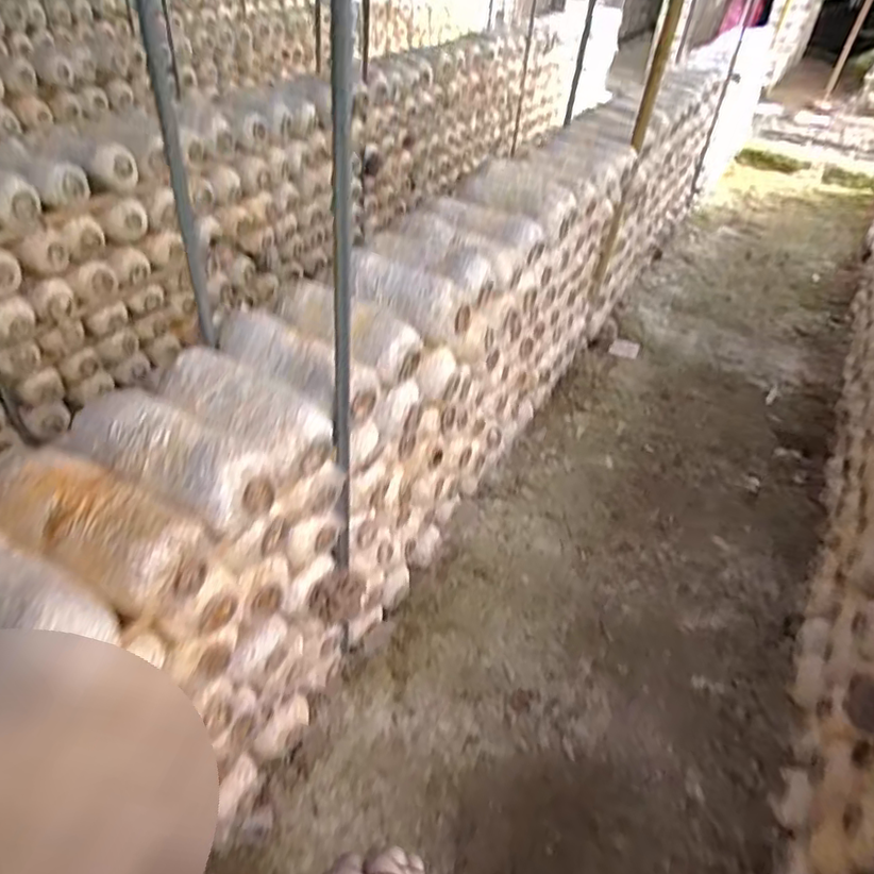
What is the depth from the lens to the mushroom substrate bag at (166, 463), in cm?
89.6
